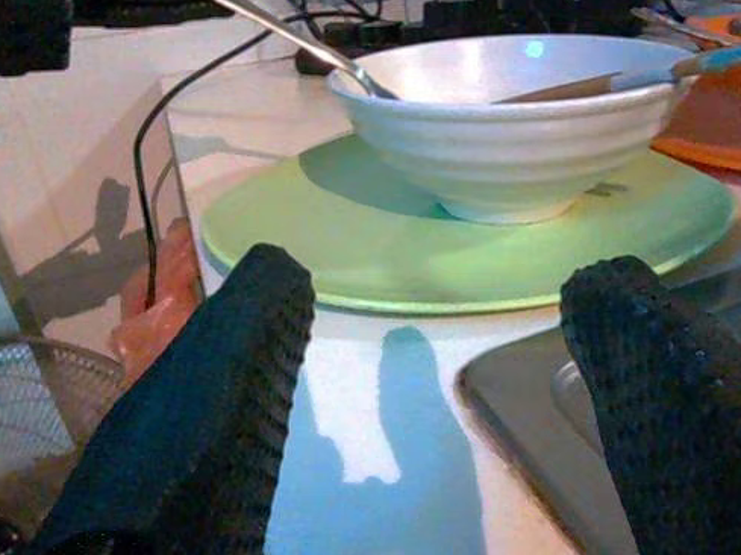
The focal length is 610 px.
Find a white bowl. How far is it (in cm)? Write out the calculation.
Position in the image: (500, 164)
Opposite edges: (355, 129), (661, 129)
Size in the image = 661 - 355 = 306 px
Actual size ~ 11.7 cm
Distance = focal length * actual size / size in the image = 610 * 11.7 / 306 = 23.3 cm
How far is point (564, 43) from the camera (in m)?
0.31
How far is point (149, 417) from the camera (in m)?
0.06
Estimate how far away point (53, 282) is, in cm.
77.0
